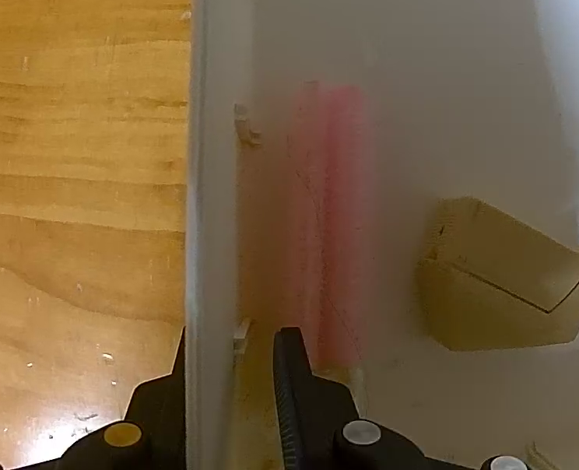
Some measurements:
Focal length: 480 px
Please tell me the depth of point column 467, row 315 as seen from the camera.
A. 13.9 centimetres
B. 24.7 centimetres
A. 13.9 centimetres
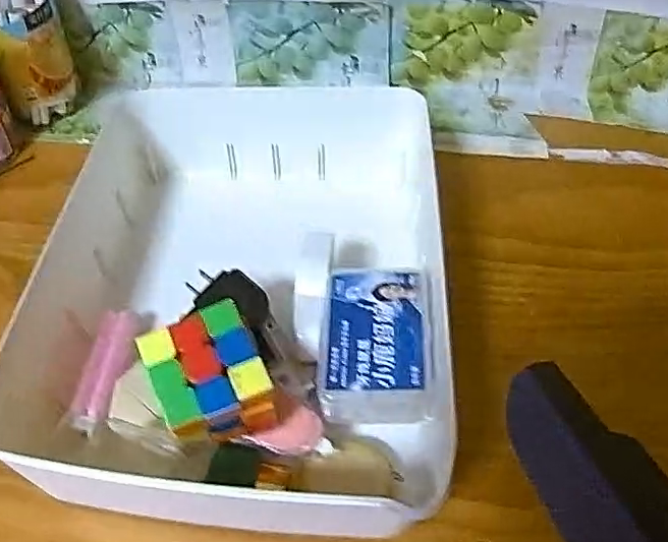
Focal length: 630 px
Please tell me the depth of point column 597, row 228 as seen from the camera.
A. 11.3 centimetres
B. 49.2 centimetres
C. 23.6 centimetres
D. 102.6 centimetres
B. 49.2 centimetres
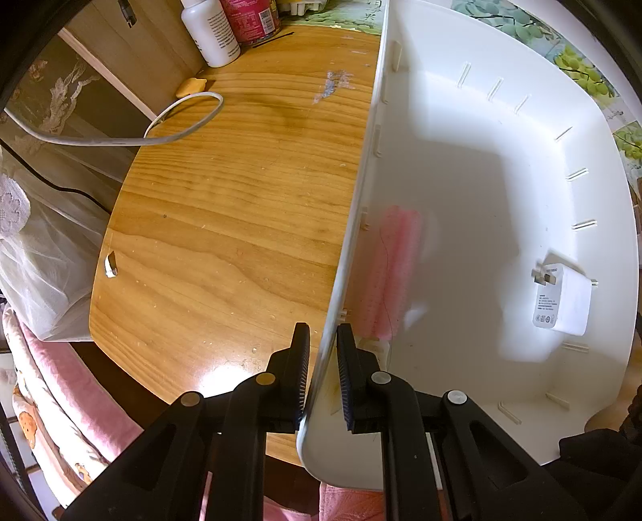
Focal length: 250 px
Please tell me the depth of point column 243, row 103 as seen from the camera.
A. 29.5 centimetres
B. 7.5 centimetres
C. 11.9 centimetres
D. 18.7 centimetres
D. 18.7 centimetres
